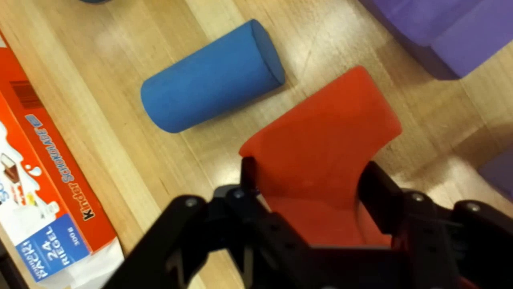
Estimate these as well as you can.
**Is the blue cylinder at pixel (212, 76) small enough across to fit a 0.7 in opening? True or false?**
False.

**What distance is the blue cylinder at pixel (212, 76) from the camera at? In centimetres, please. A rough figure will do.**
Around 15 cm.

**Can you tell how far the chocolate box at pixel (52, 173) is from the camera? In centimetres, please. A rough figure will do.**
Around 22 cm.

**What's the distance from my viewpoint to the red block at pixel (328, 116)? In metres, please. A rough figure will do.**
Around 0.15 m.

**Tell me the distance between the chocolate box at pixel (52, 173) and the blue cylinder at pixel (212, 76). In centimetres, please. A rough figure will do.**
Around 16 cm.

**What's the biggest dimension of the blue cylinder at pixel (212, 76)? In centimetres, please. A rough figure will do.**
Around 8 cm.

